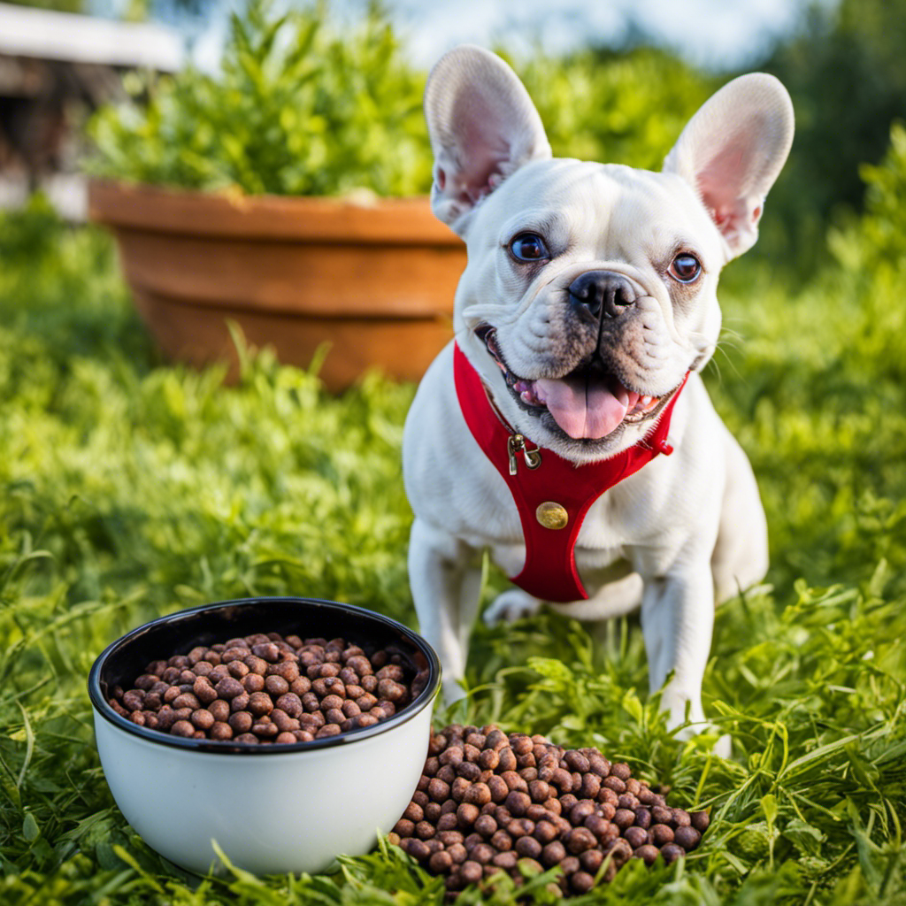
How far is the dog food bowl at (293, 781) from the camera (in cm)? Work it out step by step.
Opposite edges: (93, 724), (431, 724)
Actual size ≈ 16.7 cm
Size in pixels = 431 - 93 = 338 px
Focal length ≈ 1470 px
Depth = focal length × actual size / size in pixels = 1470 × 16.7 / 338 = 72.6 cm
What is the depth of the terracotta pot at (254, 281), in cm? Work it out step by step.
Opposite edges: (95, 219), (457, 238)
Actual size ≈ 38.3 cm
Size in pixels = √((457 - 95)² + (238 - 219)²) = 362 px
Depth = focal length × actual size / size in pixels = 1470 × 38.3 / 362 = 155.5 cm
